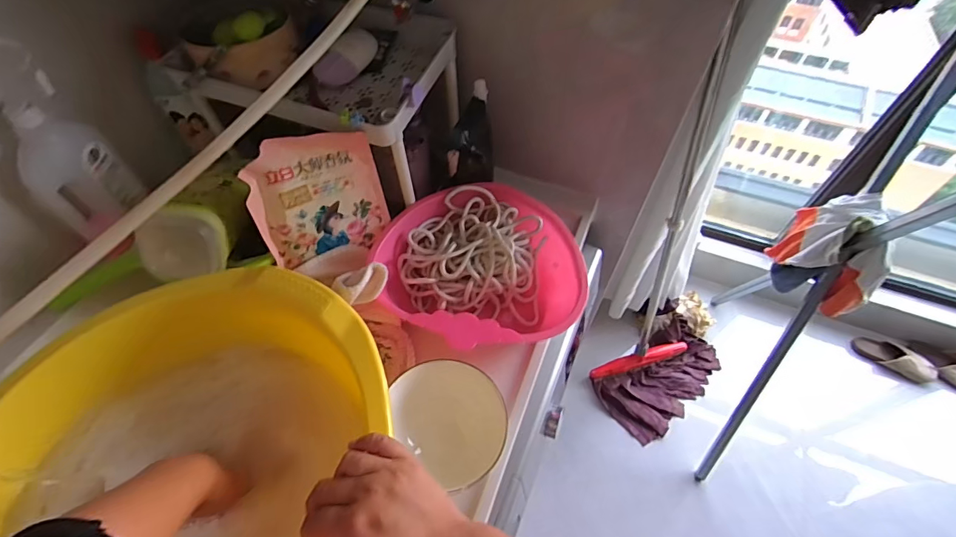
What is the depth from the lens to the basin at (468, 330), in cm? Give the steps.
Edges: (369, 258), (584, 258)
True size across the line of sight ≈ 29.2 cm
Apparent size = 584 - 369 = 215 px
Focal length ≈ 450 px
Depth = focal length · true size / apparent size = 450 · 29.2 / 215 = 61.1 cm
